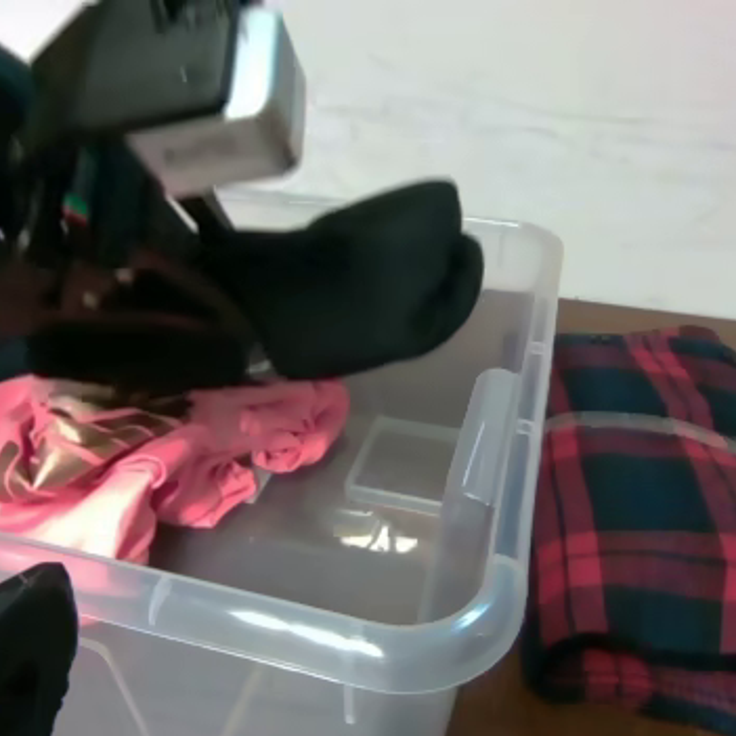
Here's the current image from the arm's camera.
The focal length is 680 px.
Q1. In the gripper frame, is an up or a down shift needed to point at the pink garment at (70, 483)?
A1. down

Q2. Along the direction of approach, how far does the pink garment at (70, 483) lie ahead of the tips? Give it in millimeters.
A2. 167 mm

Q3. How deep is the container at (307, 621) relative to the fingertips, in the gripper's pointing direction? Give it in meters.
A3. 0.047 m

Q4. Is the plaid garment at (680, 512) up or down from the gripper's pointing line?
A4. down

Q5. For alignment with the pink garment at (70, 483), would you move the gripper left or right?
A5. left

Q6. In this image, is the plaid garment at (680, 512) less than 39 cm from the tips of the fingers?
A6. yep

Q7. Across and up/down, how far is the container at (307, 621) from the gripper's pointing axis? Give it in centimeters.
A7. left: 2.4 cm, then down: 4.6 cm

